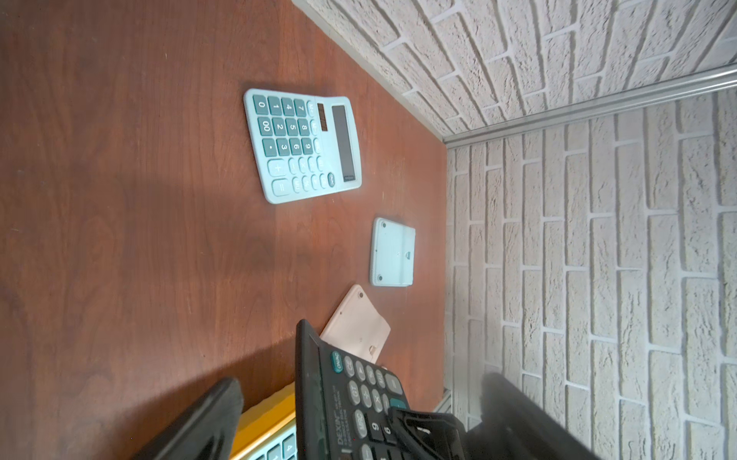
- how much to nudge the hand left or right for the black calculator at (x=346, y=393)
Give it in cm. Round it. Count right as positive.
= -1
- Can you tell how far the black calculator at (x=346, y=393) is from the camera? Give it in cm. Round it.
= 19
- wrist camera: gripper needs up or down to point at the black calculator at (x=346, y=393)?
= down
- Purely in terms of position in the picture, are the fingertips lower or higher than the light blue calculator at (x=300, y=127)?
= lower
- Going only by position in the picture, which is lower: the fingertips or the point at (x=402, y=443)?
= the point at (x=402, y=443)
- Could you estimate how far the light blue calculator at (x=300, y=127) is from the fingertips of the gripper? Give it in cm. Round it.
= 30
